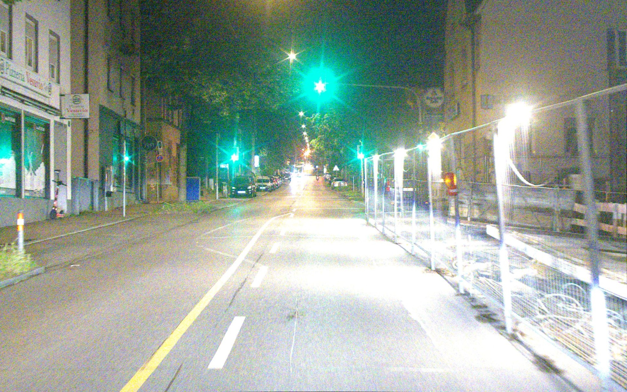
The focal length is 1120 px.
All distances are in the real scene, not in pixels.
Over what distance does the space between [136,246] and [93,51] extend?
21299mm

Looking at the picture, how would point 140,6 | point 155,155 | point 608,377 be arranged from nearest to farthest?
point 608,377 → point 140,6 → point 155,155

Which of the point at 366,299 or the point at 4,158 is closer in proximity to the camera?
the point at 366,299

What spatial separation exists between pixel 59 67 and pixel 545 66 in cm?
1817

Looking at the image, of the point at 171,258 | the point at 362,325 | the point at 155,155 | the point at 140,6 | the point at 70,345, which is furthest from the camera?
the point at 155,155

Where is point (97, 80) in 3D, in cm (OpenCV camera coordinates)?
(-850, -439, 4446)

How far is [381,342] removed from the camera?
10.3 m

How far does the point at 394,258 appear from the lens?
66.4 ft

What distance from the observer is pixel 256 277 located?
53.7 feet

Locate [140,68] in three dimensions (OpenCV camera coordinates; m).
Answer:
(-7.93, -5.67, 51.84)

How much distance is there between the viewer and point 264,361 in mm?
9233

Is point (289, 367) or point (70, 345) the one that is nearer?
point (289, 367)

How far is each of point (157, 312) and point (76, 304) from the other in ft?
4.29

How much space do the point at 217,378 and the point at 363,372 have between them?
1.16 m

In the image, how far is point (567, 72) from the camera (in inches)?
1676

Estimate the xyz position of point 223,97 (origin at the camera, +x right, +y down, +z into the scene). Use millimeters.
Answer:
(-3484, -3712, 44437)

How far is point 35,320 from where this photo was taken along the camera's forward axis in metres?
11.9

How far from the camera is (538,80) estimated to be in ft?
140

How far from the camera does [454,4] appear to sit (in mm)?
53011

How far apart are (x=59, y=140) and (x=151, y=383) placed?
28.9m

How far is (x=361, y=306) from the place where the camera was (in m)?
12.9

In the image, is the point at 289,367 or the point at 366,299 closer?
the point at 289,367

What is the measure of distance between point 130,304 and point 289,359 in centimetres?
454
